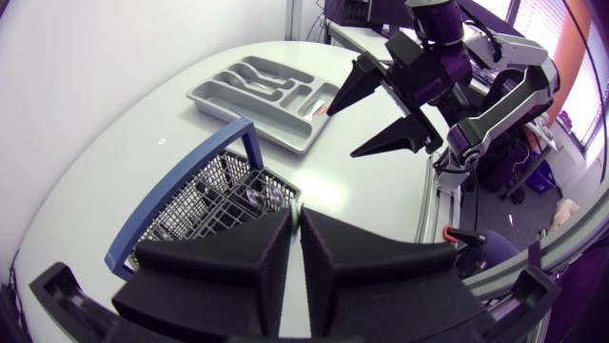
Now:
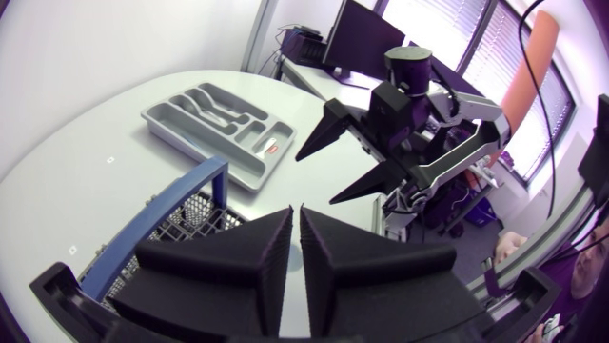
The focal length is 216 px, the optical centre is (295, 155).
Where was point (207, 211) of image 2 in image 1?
[245, 173]
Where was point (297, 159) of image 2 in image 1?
[327, 114]
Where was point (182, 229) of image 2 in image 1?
[217, 192]
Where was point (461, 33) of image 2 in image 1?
out of view
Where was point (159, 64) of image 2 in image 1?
[201, 47]
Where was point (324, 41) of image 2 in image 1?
[365, 0]
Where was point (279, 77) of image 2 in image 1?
[328, 41]
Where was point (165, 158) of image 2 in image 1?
[214, 131]
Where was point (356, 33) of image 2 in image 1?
out of view
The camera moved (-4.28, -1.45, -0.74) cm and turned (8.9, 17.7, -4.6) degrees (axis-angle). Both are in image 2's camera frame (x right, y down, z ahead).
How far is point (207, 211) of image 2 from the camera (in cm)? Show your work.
In image 1: (245, 173)
Lens distortion: too large to triangulate
Depth ~ 25.8 cm
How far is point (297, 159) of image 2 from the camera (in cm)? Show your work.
In image 1: (327, 114)
Lens distortion: small
Without the rotation = (327, 114) rotated by (-8.9, -17.7, 4.6) degrees = (262, 148)
Shift in x = 262 - 297 = -35 px
Pixels from centre = 262 - 295 = -33 px
Depth = (focal length * move right - pixels from centre * move ahead) / shift = (216 * (-4.28) - (-33) * (-0.74)) / (-35) = (-924.48 - 24.42) / (-35) = -948.9 / (-35) = 27.1 cm
